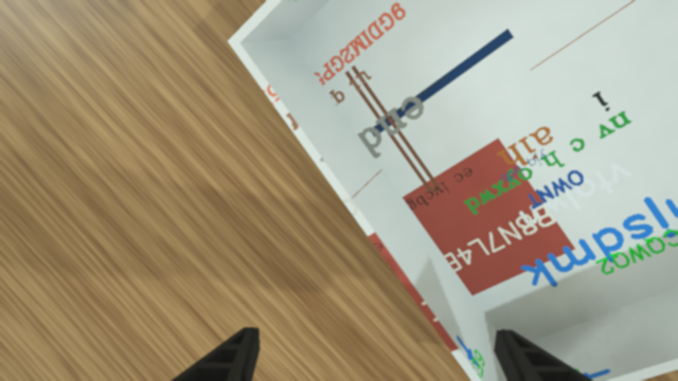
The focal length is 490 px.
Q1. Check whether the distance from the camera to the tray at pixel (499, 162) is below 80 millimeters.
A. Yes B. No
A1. B.

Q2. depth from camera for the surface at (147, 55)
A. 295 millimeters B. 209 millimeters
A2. B.

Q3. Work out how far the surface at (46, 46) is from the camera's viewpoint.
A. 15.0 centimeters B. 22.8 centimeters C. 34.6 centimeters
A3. B.

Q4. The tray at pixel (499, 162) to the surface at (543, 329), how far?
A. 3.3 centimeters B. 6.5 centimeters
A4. B.

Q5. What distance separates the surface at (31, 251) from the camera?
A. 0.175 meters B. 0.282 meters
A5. B.

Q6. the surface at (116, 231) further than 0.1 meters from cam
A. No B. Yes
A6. B.

